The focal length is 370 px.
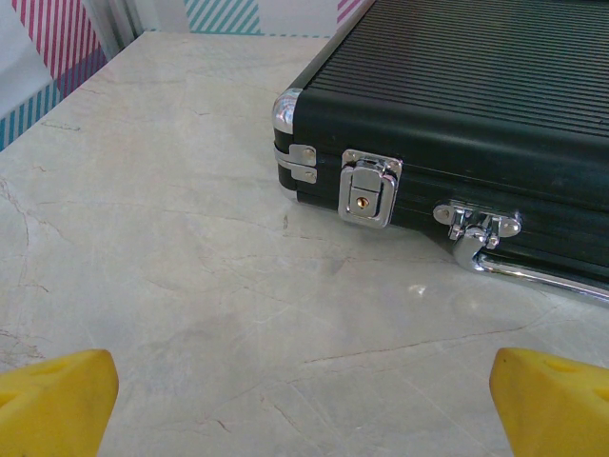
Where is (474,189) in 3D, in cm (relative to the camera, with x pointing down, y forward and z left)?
(-1.7, 15.4, -7.3)

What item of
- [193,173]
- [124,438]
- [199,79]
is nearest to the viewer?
[124,438]

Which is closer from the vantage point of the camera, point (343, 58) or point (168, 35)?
point (343, 58)

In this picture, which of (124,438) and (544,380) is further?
(124,438)

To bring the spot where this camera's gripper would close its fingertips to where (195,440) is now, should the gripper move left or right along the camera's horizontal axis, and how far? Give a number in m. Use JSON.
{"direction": "left", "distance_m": 0.040}

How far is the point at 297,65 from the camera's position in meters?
0.345

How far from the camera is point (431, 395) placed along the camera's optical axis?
0.147 meters

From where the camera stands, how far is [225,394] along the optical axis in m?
0.151

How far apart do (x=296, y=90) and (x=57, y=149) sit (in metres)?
0.201

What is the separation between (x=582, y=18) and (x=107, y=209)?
307mm

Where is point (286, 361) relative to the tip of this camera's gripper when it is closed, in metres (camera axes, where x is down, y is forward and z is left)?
(0.021, 0.066, 0.006)

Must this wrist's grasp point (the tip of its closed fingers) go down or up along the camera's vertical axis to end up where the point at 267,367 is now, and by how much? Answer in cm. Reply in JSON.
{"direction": "down", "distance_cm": 2.3}

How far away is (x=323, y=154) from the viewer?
0.175 m

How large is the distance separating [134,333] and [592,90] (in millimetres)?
233

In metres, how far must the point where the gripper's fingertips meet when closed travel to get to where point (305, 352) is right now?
0.070

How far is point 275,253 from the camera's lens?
0.198 meters

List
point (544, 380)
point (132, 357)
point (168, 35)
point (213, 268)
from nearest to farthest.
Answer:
1. point (544, 380)
2. point (132, 357)
3. point (213, 268)
4. point (168, 35)

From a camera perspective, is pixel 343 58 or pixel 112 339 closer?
pixel 112 339

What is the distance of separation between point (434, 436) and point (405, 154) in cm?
11.0

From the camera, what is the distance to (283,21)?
1.356 ft

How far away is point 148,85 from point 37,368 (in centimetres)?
30.9

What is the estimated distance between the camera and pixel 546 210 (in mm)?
148

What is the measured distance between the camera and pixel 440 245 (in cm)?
19.6

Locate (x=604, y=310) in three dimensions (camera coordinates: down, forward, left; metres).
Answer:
(0.037, 0.168, -0.139)

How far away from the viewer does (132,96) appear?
0.319 meters

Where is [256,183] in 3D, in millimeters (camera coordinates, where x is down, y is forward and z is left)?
(-29, 236, 27)

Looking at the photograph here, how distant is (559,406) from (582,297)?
5.13 inches
